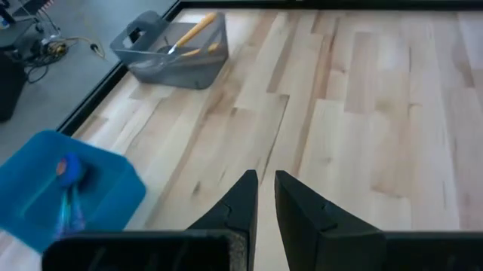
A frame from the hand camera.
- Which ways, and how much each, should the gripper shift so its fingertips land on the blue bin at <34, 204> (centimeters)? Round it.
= left: 32, then down: 16, then forward: 21
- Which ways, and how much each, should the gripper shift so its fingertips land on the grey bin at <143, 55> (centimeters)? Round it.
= left: 19, then up: 5, then forward: 36
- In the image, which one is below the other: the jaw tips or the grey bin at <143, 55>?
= the jaw tips
